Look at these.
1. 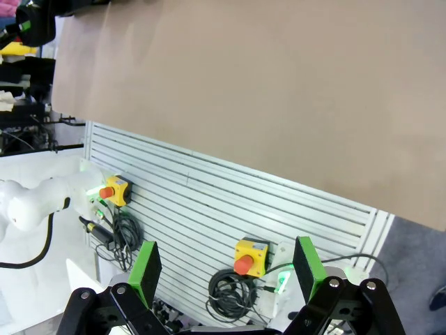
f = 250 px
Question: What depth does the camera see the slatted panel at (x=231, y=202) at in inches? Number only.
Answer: 25.6

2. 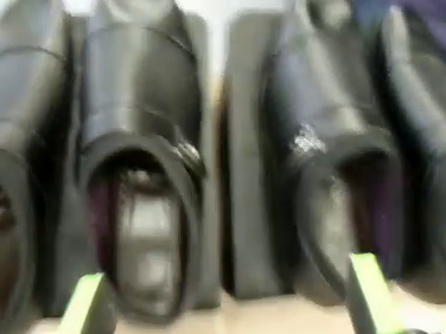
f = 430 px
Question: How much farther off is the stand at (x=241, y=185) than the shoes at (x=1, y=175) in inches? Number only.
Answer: 4.9

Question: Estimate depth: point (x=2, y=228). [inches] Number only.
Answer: 11.1

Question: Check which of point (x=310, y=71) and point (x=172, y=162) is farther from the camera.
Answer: point (x=310, y=71)

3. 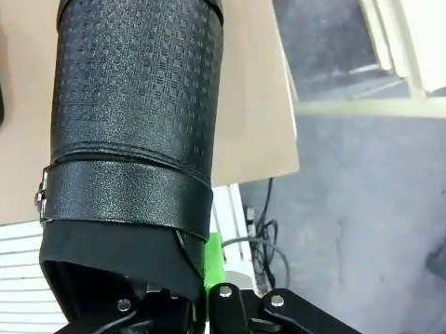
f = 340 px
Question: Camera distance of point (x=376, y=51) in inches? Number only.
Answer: 42.5

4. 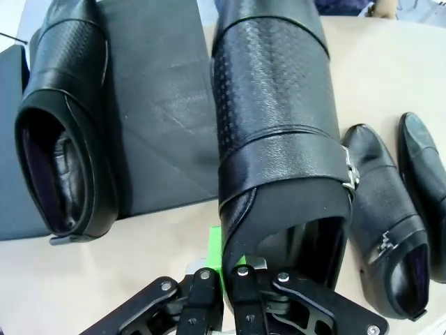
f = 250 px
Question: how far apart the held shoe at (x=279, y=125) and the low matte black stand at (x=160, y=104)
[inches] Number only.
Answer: 6.5

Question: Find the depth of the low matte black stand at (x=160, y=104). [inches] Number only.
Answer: 9.4

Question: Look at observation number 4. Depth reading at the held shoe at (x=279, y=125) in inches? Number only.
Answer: 4.2

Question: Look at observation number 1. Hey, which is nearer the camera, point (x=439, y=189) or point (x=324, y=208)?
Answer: point (x=439, y=189)

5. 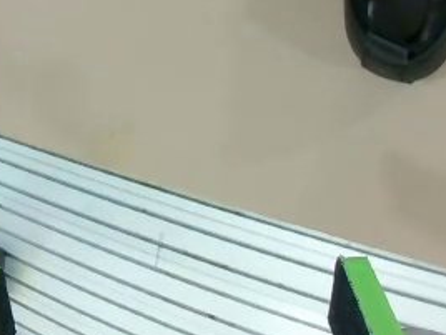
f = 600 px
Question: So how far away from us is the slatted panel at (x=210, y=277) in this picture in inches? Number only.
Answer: 25.0

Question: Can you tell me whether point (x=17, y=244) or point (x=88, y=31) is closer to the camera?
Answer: point (x=88, y=31)

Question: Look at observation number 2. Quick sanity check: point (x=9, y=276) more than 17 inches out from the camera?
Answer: Nope.

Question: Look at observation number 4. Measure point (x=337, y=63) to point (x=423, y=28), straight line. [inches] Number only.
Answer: 11.5

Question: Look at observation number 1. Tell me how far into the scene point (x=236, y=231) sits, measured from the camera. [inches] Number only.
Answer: 25.9

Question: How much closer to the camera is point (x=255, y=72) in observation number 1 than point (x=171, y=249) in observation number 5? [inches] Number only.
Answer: 8.7

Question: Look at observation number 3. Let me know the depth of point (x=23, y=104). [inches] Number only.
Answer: 14.1

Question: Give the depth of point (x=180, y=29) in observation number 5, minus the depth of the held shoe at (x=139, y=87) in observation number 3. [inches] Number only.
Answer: 13.8

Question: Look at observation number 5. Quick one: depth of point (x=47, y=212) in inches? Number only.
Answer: 28.0

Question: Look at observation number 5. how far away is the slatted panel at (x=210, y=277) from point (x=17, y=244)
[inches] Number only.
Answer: 10.6

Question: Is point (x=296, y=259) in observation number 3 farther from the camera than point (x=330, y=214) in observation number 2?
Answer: Yep.

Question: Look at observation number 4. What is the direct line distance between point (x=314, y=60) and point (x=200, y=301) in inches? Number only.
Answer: 5.0

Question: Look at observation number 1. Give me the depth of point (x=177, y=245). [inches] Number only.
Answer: 30.2

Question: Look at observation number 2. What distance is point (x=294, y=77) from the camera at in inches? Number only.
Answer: 12.3

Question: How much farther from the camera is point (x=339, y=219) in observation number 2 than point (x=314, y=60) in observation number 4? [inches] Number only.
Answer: 7.4

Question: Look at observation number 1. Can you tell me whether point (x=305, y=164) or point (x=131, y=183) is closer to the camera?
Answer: point (x=305, y=164)

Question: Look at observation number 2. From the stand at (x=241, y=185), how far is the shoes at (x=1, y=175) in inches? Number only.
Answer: 7.4

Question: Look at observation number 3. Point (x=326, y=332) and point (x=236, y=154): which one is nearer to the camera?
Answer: point (x=326, y=332)

